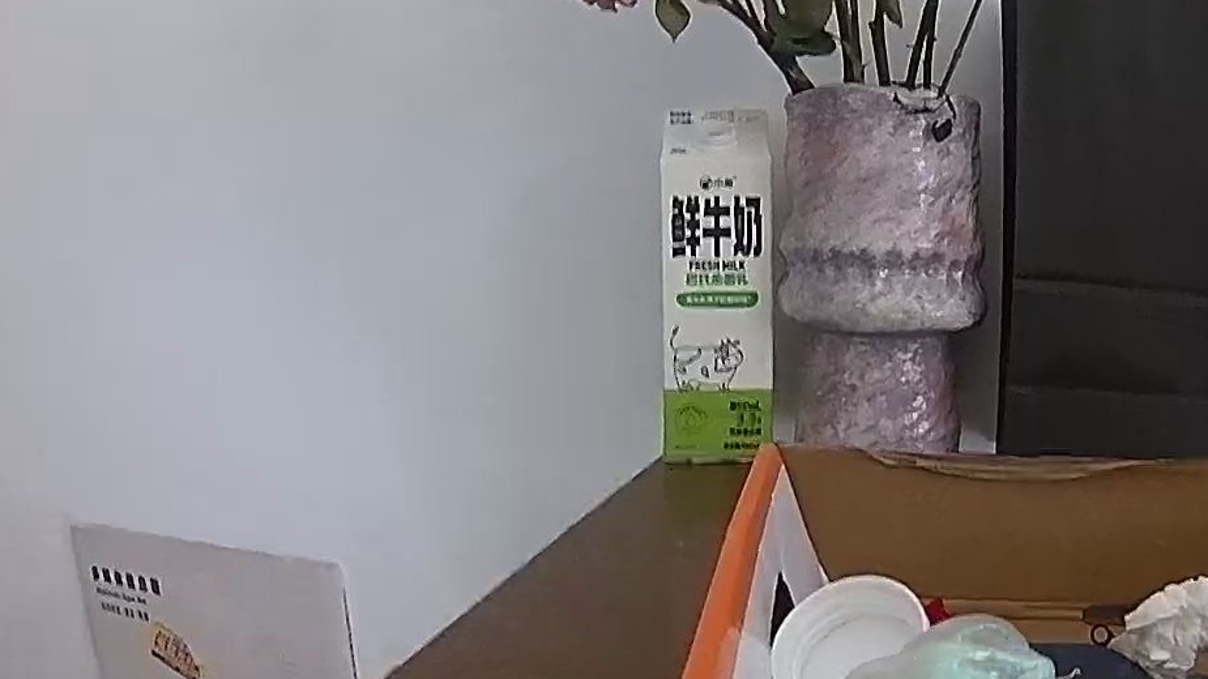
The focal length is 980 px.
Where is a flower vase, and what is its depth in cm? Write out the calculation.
Location: (879, 248)
Edge pixels: (782, 268), (980, 268)
Span in pixels = 980 − 782 = 198 px
Real span ≈ 12.2 cm
Depth = focal length × real span / span in pixels = 980 × 12.2 / 198 = 60.4 cm
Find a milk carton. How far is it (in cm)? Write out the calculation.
Location: (712, 171)
Edge pixels: (663, 286), (772, 285)
Span in pixels = √((772 − 663)² + (286 − 285)²) = 109 px
Real span ≈ 6.9 cm
Depth = focal length × real span / span in pixels = 980 × 6.9 / 109 = 62.0 cm
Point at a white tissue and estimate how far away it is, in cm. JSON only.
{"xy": [1177, 626], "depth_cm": 27.9}
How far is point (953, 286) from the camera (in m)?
0.57
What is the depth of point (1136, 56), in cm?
50.8
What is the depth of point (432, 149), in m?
0.76
